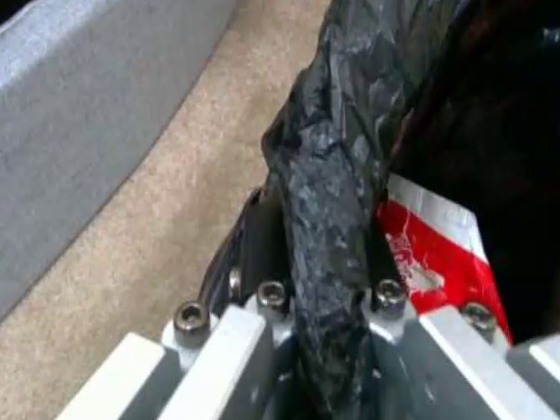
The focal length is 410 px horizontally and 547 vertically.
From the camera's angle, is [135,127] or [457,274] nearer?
[457,274]

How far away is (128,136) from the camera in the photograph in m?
0.467

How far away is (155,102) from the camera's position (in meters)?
0.489

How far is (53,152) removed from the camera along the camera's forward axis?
38.3 cm

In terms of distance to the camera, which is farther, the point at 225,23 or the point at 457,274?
the point at 225,23

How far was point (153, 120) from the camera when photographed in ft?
1.630

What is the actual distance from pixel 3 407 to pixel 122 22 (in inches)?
11.87

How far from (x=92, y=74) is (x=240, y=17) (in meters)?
0.300

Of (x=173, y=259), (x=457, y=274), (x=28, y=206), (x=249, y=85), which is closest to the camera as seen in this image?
(x=457, y=274)

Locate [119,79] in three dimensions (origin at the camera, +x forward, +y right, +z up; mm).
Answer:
(424, -172, 105)

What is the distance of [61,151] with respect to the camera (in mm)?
390

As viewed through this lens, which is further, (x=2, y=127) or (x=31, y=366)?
(x=31, y=366)

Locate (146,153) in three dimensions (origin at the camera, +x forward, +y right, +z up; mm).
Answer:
(508, -169, 54)

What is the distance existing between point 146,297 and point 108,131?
5.58 inches

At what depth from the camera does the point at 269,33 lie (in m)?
0.624

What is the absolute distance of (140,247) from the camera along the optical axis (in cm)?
45.3

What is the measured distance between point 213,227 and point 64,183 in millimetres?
160

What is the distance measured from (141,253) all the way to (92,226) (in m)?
0.065

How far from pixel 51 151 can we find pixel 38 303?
5.01 inches

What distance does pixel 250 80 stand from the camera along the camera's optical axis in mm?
577

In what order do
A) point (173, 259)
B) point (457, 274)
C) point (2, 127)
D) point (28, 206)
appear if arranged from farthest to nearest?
point (173, 259)
point (28, 206)
point (2, 127)
point (457, 274)

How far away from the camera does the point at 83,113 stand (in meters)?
0.398

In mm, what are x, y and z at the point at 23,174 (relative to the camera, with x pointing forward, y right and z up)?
(364, -237, 25)
